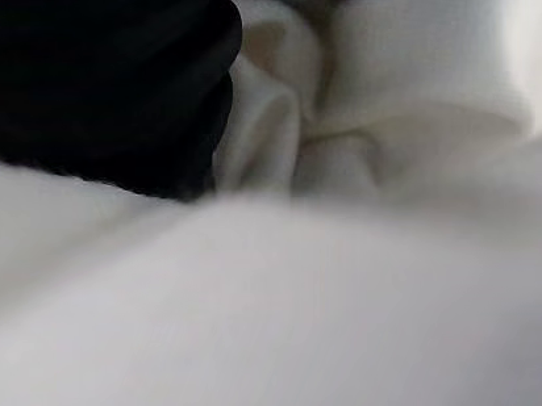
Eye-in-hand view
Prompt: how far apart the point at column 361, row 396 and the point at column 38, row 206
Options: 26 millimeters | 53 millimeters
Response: 53 millimeters

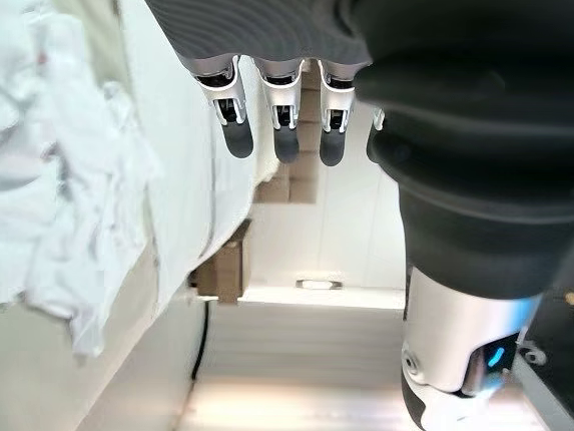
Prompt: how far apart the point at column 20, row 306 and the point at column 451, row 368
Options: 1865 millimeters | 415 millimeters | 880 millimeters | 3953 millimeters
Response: 415 millimeters

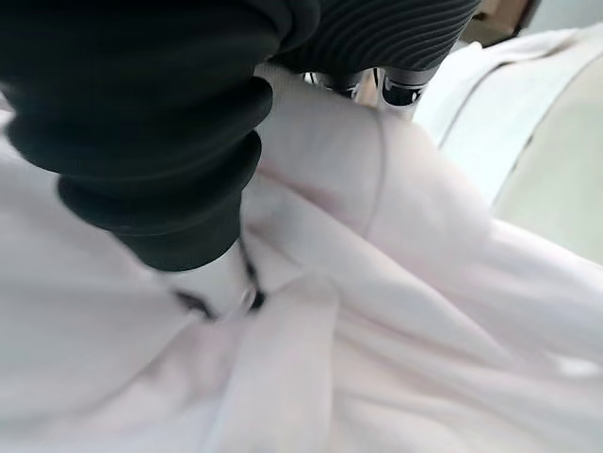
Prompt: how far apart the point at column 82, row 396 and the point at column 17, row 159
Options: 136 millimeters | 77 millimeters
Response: 77 millimeters

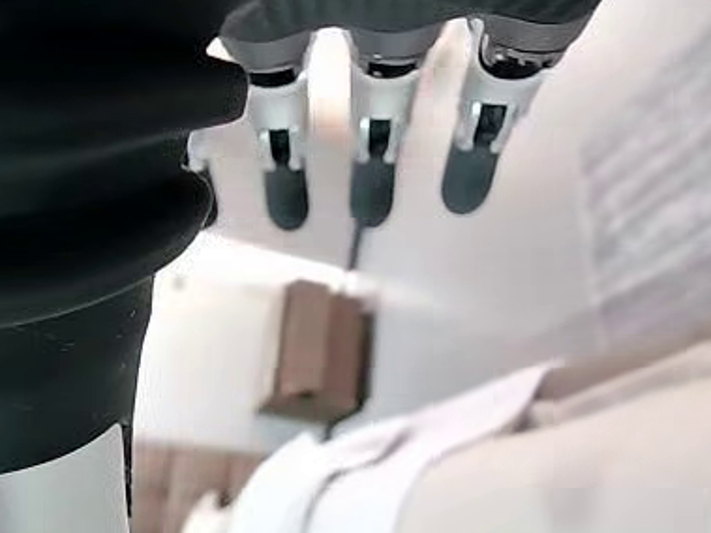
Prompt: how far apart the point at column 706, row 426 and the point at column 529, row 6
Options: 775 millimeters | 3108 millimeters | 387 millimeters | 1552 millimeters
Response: 387 millimeters

